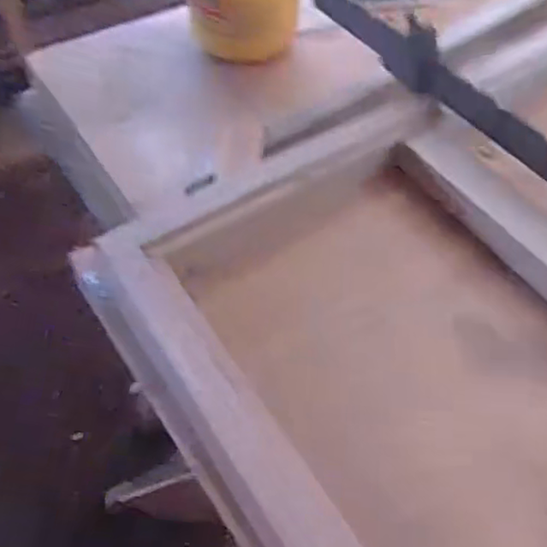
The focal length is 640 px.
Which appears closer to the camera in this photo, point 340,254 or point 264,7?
point 340,254

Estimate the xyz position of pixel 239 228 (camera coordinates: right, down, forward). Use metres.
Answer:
(-0.029, -0.038, 0.552)

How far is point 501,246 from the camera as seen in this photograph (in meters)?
0.546

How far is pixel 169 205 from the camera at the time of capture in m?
0.655

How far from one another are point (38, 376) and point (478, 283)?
216.2cm

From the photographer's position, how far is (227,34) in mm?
893

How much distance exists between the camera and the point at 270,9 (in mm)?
869

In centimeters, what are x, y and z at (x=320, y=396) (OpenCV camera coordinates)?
(3.7, 9.5, 50.4)

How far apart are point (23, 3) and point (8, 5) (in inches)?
2.04

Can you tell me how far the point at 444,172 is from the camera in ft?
1.928

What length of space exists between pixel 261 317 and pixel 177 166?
0.953 ft

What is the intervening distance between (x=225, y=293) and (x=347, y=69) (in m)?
0.502

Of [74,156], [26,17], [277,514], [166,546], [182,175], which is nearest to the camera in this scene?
[277,514]

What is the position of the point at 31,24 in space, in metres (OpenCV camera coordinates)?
(-0.863, -0.889, 2.282)

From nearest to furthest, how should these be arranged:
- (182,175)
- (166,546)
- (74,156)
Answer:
1. (182,175)
2. (74,156)
3. (166,546)

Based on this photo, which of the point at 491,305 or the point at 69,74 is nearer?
the point at 491,305

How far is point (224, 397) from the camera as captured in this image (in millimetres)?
434

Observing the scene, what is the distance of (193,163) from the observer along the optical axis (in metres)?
0.751

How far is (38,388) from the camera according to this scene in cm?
242.6

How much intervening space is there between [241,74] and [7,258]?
1642 mm

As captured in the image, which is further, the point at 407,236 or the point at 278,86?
the point at 278,86

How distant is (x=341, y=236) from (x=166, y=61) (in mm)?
536

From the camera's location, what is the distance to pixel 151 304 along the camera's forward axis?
478mm
